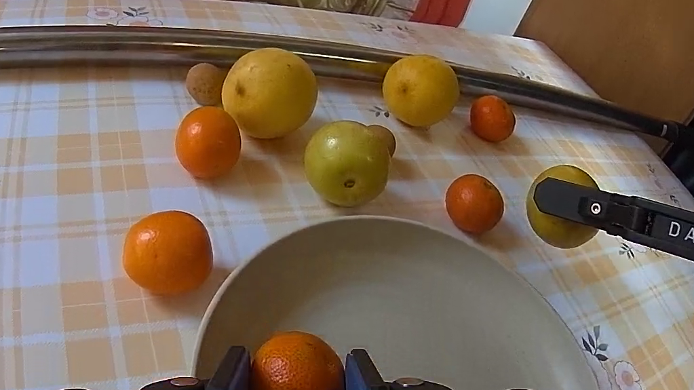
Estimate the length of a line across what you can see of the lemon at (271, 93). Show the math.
Physical size ≈ 5.3 cm
Opposite edges: (241, 56), (298, 127)
Size in pixels = √((298 − 241)² + (127 − 56)²) = 91 px
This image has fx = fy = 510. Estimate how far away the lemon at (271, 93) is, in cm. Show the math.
Depth = focal length × physical size / size in pixels = 510 × 5.3 / 91 = 29.7 cm
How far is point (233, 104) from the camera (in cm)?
28.5
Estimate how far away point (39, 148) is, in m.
0.258
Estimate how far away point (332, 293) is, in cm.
23.9
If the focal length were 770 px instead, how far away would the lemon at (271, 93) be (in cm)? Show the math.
Depth = focal length × physical size / size in pixels = 770 × 5.3 / 91 = 44.8 cm
